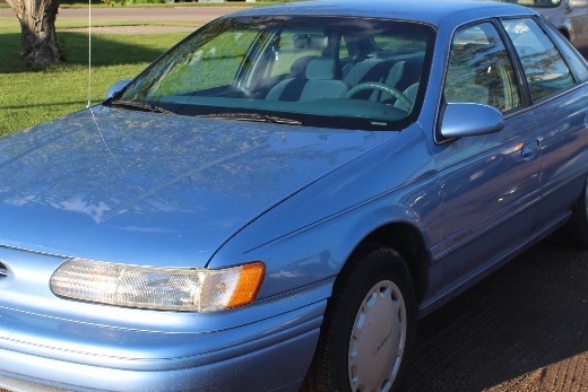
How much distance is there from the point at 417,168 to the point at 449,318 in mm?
1342

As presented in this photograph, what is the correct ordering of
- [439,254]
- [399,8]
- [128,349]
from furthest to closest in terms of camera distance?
[399,8]
[439,254]
[128,349]

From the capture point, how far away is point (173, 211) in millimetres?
3246

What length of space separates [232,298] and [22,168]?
1.20 metres

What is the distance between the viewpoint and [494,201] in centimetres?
455

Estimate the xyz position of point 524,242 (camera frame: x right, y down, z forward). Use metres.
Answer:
(1.19, 0.24, 5.08)

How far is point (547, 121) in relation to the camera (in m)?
5.18

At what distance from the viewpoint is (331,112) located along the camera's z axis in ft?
14.2

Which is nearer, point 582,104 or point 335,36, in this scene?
point 335,36

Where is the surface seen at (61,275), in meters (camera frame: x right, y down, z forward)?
(-0.75, 0.26, 3.11)

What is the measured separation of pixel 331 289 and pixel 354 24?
1.84m

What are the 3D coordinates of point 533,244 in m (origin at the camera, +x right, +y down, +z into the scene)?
(1.29, 0.26, 5.28)

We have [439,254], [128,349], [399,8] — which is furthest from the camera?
[399,8]

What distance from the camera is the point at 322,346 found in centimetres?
335

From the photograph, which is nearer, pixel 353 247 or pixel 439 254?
pixel 353 247

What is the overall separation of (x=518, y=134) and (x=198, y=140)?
5.61 feet

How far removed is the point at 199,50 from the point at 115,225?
2174 millimetres

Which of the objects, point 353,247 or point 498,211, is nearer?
point 353,247

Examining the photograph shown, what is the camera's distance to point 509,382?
426cm

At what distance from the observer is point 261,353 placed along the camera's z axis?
310 centimetres

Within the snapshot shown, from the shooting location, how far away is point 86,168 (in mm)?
3692

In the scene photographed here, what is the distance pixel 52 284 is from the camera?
3.11 metres

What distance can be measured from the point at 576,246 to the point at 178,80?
2.80 meters
